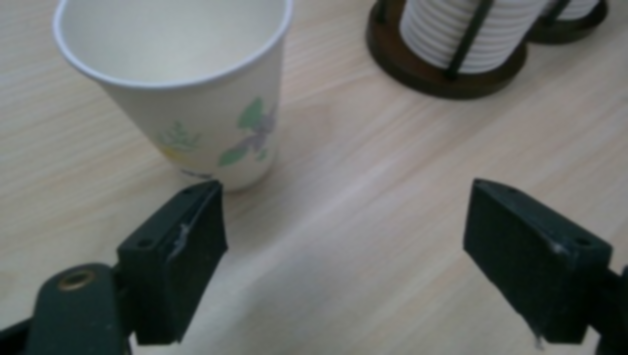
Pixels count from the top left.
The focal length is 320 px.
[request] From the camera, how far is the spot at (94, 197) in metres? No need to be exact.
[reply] 0.15 meters
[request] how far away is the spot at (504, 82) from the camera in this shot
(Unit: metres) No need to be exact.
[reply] 0.20 meters
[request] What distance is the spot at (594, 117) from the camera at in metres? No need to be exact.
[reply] 0.20 meters
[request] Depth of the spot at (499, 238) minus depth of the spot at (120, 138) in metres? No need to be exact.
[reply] -0.09 meters
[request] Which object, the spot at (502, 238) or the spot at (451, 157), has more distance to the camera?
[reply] The spot at (451, 157)
